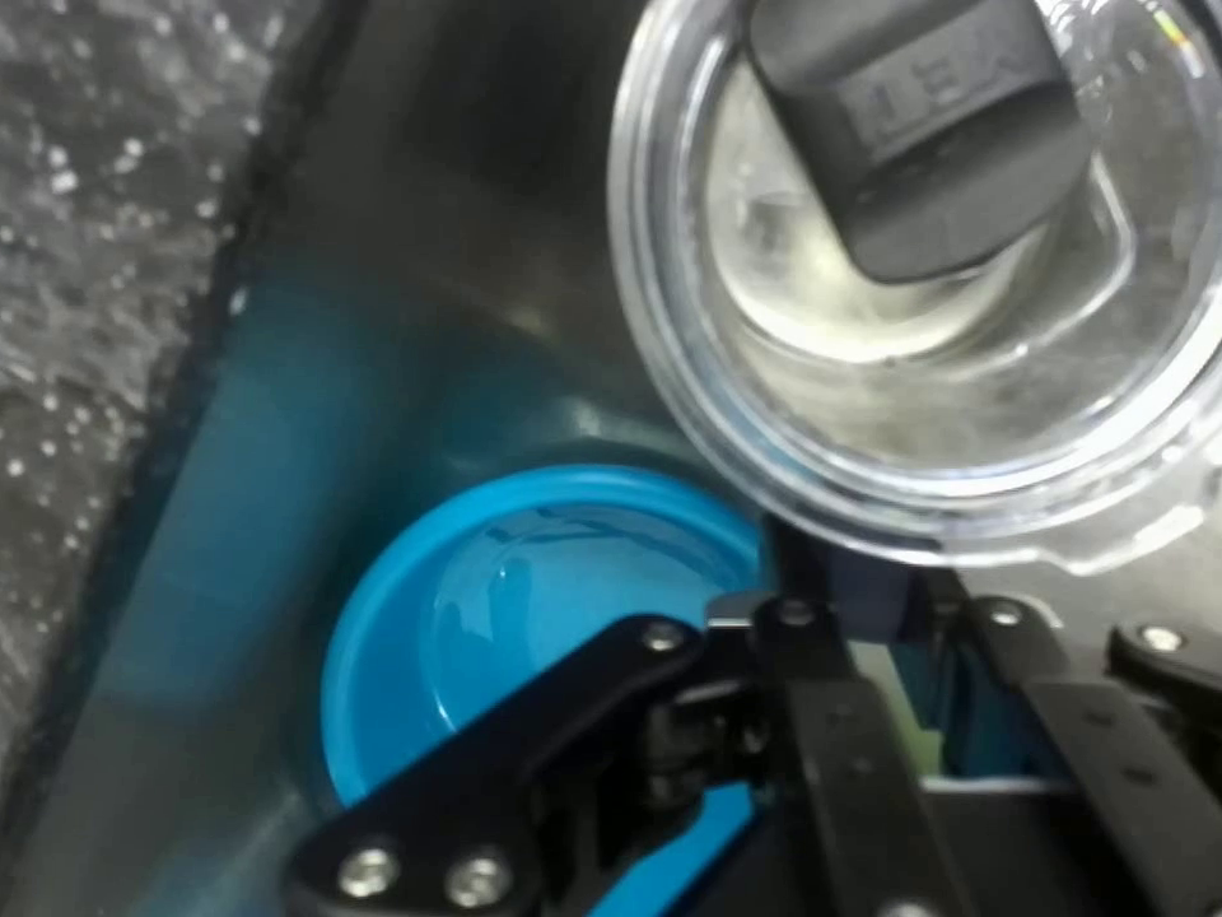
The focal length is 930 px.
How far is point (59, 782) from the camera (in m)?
0.12
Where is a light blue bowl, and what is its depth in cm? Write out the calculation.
Position in the image: (573, 545)
Edge pixels: (322, 691), (708, 496)
Apparent span = √((708 − 322)² + (691 − 496)²) = 432 px
True span ≈ 10.3 cm
Distance = focal length × true span ÷ apparent span = 930 × 10.3 ÷ 432 = 22.2 cm
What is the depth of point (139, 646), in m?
0.12
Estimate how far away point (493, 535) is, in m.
0.24
